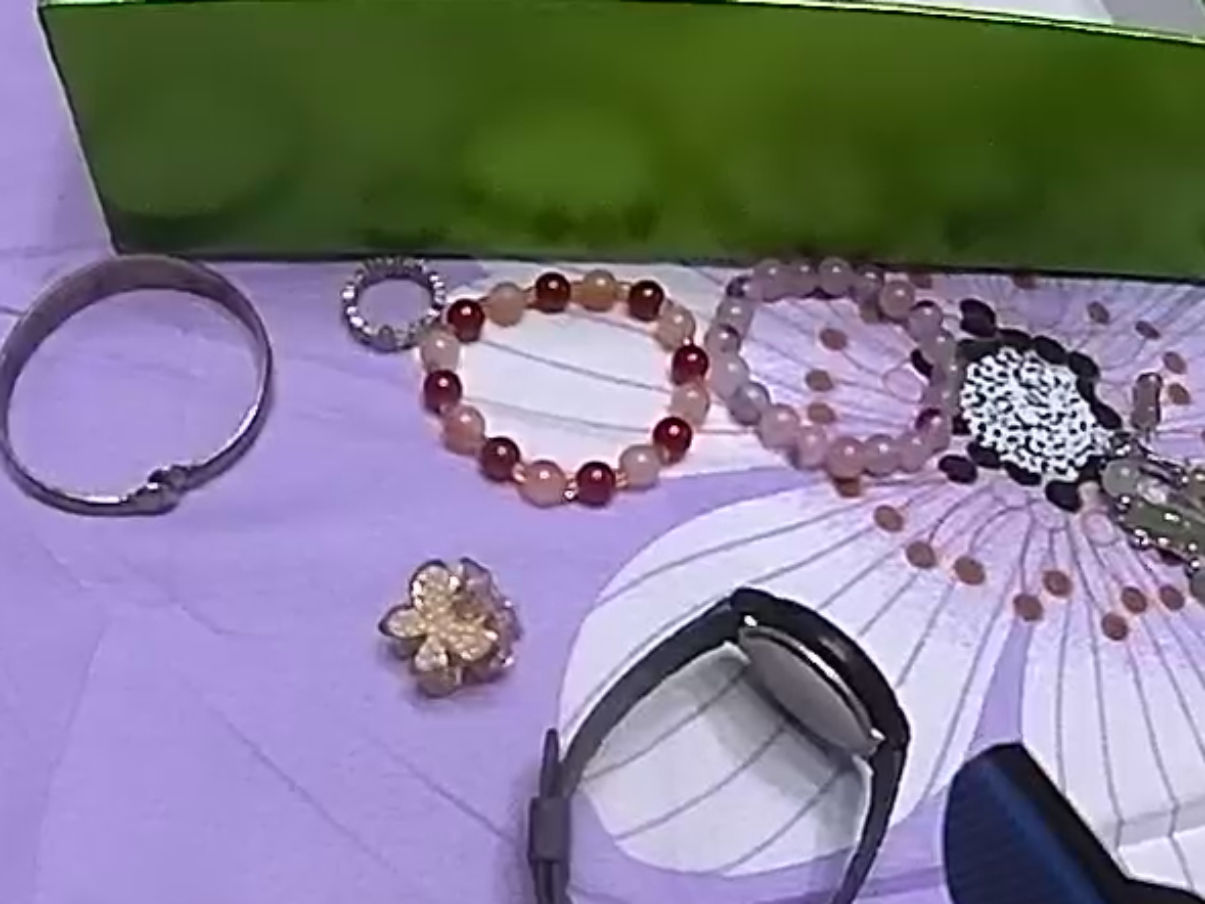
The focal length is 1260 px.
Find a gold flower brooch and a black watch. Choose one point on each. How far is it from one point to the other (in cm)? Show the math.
Gold flower brooch: pixel (451, 624), depth ≈ 21.6 cm
Black watch: pixel (710, 817), depth ≈ 20.6 cm
Offset in the image plane ≈ 5.6 cm
Depth offset = 21.6 - 20.6 = 1.0 cm
Straight-line distance = √(offset in the image plane² + depth offset²) = √(5.6² + 1.0²) = 5.7 cm
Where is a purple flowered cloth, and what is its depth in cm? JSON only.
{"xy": [13, 735], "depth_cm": 21.7}
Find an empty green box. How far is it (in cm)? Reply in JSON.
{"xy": [688, 119], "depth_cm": 24.0}
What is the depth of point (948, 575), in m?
0.230
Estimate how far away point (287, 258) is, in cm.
28.0
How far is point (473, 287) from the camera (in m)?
0.274
